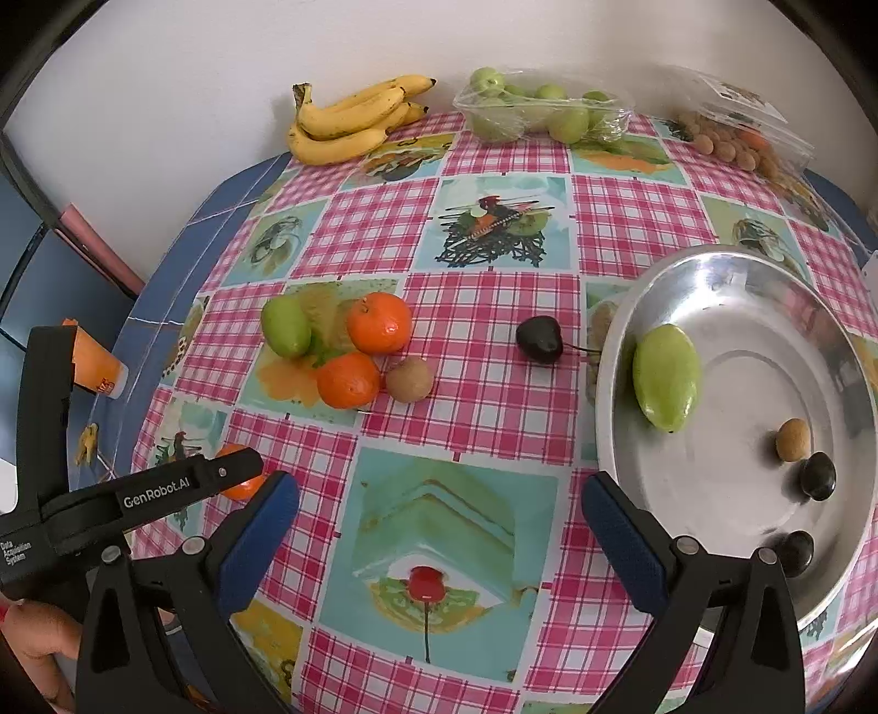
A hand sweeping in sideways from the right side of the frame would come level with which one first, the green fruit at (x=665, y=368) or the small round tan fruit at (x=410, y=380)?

the green fruit

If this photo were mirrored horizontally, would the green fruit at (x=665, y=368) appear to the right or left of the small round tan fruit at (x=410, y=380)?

left

